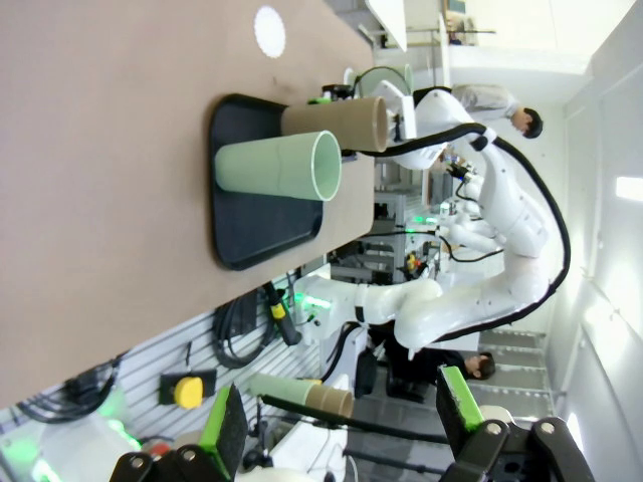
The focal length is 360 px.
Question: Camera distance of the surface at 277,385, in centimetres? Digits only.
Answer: 84.3

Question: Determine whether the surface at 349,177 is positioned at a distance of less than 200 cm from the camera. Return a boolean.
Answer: True

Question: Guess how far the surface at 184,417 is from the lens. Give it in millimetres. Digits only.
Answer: 653

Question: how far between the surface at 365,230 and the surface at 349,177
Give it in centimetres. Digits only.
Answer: 20.6

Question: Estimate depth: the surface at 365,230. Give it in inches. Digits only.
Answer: 43.2

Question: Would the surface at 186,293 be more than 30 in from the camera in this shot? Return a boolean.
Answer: False

